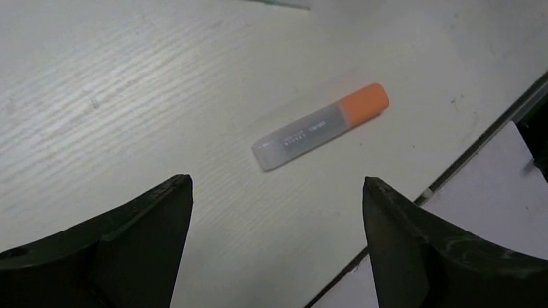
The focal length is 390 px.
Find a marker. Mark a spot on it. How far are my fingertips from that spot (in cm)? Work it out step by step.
Where the fingertips would meet: pixel (275, 184), depth ≈ 14.9 cm
Marker: pixel (295, 139), depth ≈ 29.4 cm
Forward = object depth - fingertip depth = 29.4 - 14.9 = 14.5 cm
Right of the fingertips ≈ 1.0 cm
Down from the fingertips ≈ -1.8 cm
Total distance = √(forward² + right² + down²) = √(14.5² + 1.0² + (-1.8)²) = 14.6 cm
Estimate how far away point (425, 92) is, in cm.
35.2
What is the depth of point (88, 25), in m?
0.26
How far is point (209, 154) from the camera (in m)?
0.28
